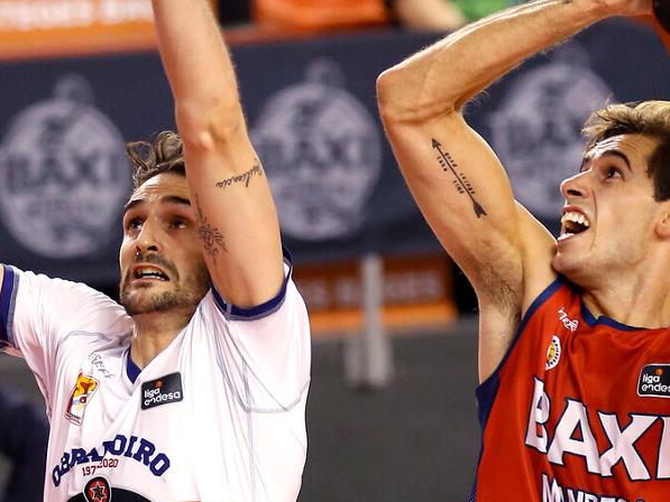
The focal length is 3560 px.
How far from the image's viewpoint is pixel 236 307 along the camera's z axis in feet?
22.7

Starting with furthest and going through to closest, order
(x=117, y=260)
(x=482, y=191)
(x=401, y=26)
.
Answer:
(x=401, y=26) > (x=117, y=260) > (x=482, y=191)

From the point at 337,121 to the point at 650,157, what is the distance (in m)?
6.31

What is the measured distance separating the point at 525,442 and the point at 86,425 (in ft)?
4.02

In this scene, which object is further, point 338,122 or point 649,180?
point 338,122

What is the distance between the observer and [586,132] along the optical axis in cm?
853

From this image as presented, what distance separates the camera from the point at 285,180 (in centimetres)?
1458

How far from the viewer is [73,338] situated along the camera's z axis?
7636 millimetres

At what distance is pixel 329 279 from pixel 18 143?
204 cm

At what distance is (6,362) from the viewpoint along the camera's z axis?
50.5ft

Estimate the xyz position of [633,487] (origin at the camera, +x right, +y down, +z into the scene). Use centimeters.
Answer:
(65, 52, 772)

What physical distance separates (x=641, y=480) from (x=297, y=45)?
7.08m

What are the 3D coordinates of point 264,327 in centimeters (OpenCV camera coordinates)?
(-14, 15, 696)

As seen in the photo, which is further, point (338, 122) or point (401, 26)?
point (401, 26)

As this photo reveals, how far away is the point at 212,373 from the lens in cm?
714

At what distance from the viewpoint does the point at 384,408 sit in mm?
15803

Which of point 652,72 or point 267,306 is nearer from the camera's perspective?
point 267,306

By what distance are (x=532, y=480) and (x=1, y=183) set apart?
672 cm

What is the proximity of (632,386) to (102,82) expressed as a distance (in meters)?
6.89

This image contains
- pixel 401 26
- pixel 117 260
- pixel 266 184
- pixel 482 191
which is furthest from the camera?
pixel 401 26

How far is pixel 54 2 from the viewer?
65.4ft

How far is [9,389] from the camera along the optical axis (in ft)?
50.2

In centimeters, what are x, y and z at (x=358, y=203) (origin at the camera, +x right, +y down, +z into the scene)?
(10, -20, 1469)
